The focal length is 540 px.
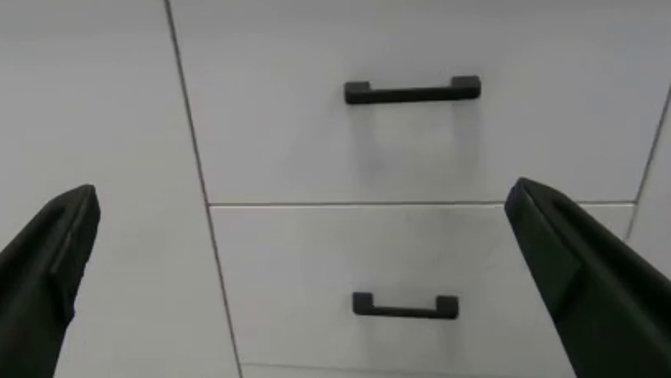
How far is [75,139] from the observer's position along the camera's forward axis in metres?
0.460

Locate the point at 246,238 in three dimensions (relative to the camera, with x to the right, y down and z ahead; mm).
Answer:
(-84, 47, 499)

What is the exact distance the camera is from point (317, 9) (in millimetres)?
404

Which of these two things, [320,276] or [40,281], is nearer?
[40,281]

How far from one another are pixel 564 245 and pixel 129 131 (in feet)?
1.365

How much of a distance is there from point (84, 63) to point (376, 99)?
0.780ft

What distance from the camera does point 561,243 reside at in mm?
109

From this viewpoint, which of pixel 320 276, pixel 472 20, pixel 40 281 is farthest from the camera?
pixel 320 276

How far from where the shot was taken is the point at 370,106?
1.432 ft

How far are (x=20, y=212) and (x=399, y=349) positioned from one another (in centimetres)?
40.6

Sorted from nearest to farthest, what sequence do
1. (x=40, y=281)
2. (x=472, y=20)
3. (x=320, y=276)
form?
(x=40, y=281), (x=472, y=20), (x=320, y=276)

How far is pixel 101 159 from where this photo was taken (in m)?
0.469

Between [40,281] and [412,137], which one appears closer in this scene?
[40,281]

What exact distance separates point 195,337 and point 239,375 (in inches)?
2.78

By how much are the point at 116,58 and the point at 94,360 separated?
0.364 m

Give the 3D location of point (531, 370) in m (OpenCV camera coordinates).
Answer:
(0.198, 0.186, 0.560)

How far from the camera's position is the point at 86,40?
419 millimetres

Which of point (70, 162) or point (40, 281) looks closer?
point (40, 281)

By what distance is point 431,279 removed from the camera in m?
0.511

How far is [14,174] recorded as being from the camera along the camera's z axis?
0.479 m

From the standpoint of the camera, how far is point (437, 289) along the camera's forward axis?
1.691 ft

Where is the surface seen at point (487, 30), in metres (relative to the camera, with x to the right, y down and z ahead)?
(0.106, -0.111, 0.409)

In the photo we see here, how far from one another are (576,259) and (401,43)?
1.091 ft
